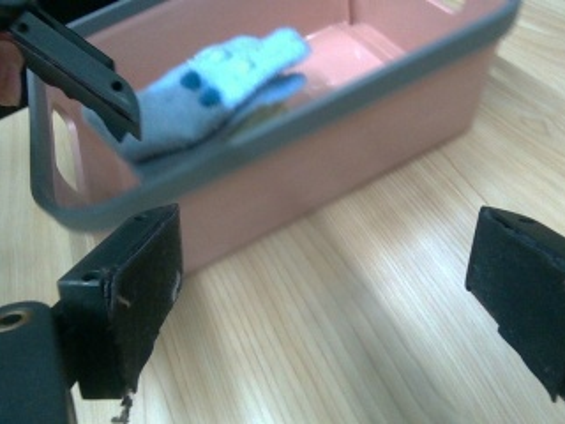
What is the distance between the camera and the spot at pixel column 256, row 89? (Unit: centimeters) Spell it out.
Twenty-two centimetres.

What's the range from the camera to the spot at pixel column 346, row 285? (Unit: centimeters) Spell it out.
Twenty-one centimetres.

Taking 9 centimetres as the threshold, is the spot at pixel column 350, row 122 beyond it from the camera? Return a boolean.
True

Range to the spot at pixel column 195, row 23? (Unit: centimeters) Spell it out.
Thirty-one centimetres.

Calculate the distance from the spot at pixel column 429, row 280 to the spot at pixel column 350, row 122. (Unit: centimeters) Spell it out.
Nine centimetres.

